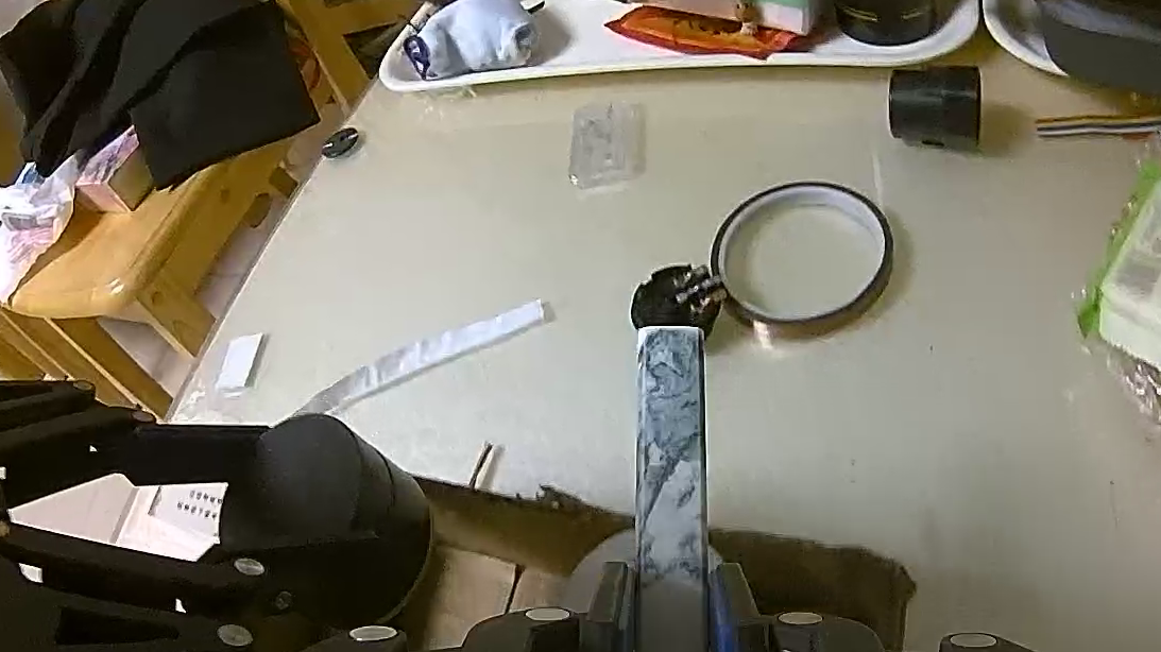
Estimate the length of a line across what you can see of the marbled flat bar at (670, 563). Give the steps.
Physical size ≈ 1.3 cm
Opposite edges: (635, 563), (705, 563)
Size in pixels = 705 - 635 = 70 px
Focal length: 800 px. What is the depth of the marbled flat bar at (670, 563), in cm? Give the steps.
Distance = focal length × physical size / size in pixels = 800 × 1.3 / 70 = 14.9 cm
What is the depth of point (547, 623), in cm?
9.4
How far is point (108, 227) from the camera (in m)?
0.636
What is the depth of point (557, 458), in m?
0.351
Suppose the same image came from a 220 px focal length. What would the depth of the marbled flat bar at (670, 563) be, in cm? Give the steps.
Distance = focal length × physical size / size in pixels = 220 × 1.3 / 70 = 4.1 cm
